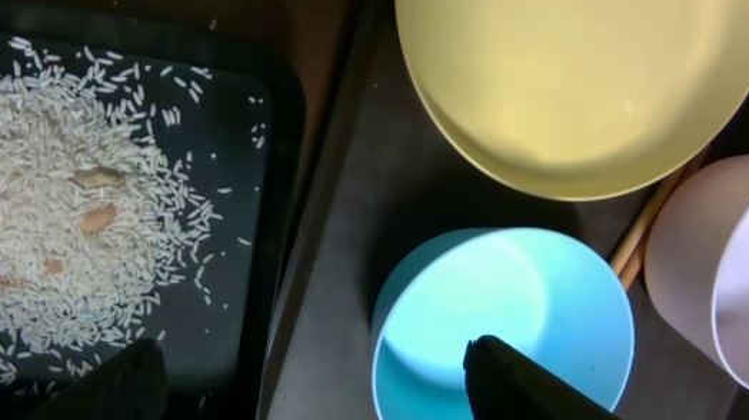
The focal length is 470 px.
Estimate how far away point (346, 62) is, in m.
0.214
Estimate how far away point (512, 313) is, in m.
0.248
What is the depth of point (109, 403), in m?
0.078
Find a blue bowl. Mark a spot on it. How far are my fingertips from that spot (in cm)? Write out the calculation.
Where the fingertips would meet: pixel (307, 362), depth ≈ 9.5 cm
Blue bowl: pixel (519, 285), depth ≈ 24.5 cm
Forward = object depth − fingertip depth = 24.5 − 9.5 = 15.0 cm
Right of the fingertips ≈ 11.1 cm
Down from the fingertips ≈ 1.2 cm
Total distance = √(forward² + right² + down²) = √(15.0² + 11.1² + 1.2²) = 18.7 cm
